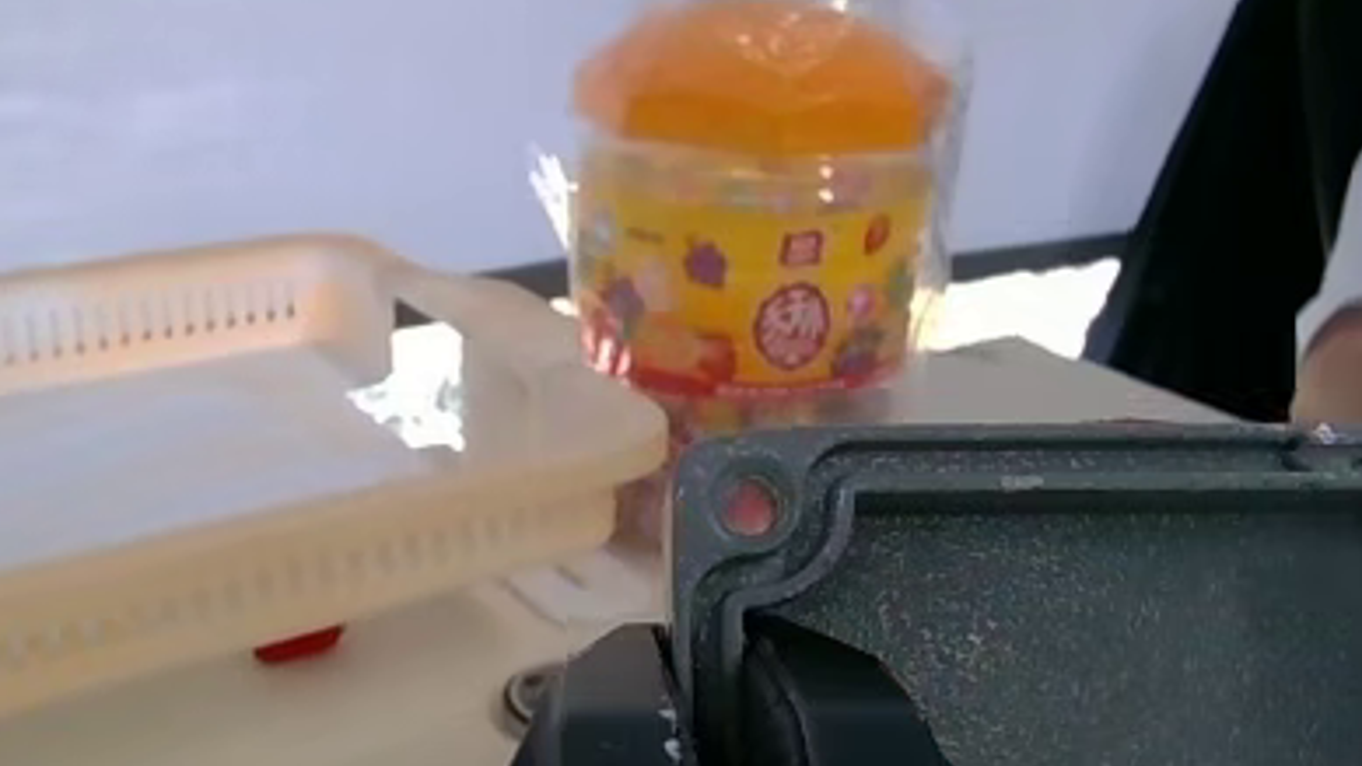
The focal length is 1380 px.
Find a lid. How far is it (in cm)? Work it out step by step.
Position in the image: (751, 75)
Edge pixels: (579, 76), (943, 76)
Size in the image = 943 − 579 = 364 px
Actual size ≈ 14.7 cm
Depth = focal length × actual size ÷ size in the image = 1380 × 14.7 ÷ 364 = 55.7 cm
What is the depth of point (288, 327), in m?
0.60
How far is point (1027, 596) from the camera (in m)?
0.10
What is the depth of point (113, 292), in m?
0.55
